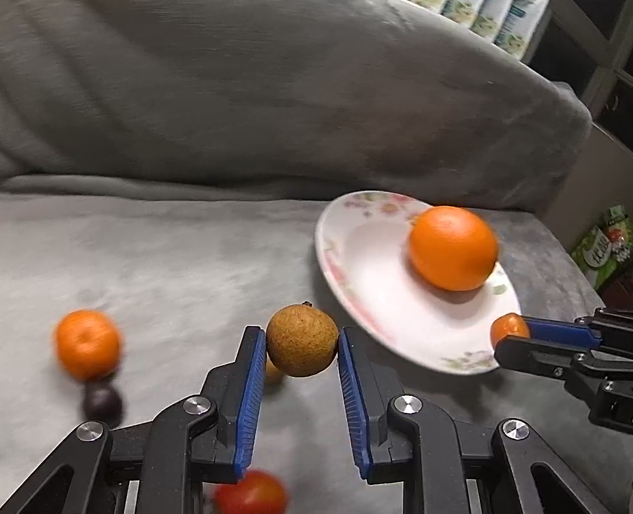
camera to point <570, 132> distance pls
Report lengths in inches. Digits only.

15.1

How far is point <200, 134> from me, looking through this camera? Report lengths in inches. Digits only.

9.4

How far does point <105, 168> lie from the point of view of this shot? Report lengths in inches. Digits only.

9.5

What's the range from the camera to point <299, 286>? Report lengths in inches. Digits only.

9.7

